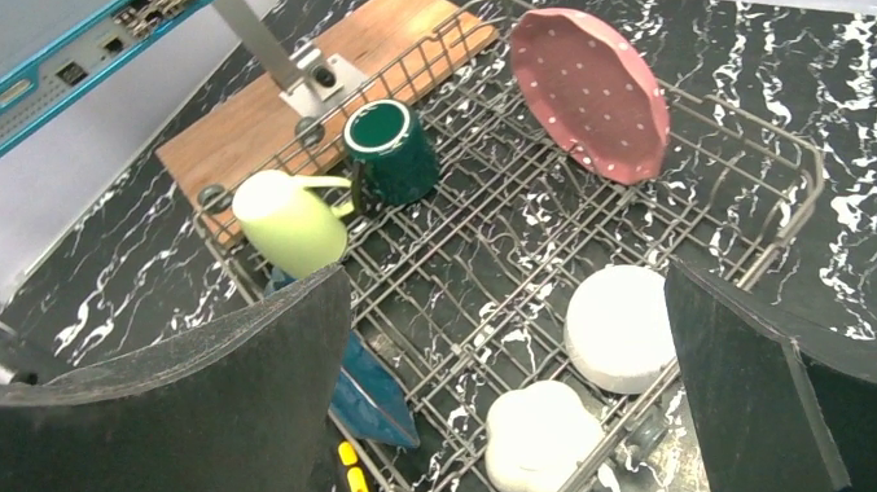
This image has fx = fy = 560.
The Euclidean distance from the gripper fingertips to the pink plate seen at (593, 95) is 41.4 centimeters.
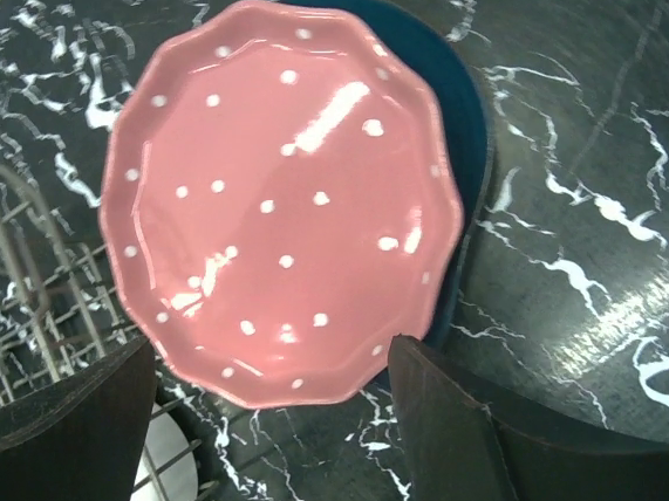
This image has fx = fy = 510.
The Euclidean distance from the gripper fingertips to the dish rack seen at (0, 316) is 33.2 centimeters.
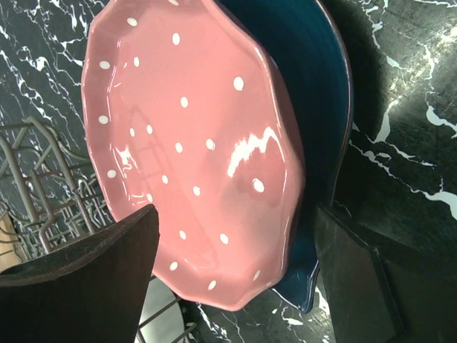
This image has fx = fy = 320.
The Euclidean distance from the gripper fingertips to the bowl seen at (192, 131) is 5.8 centimeters.
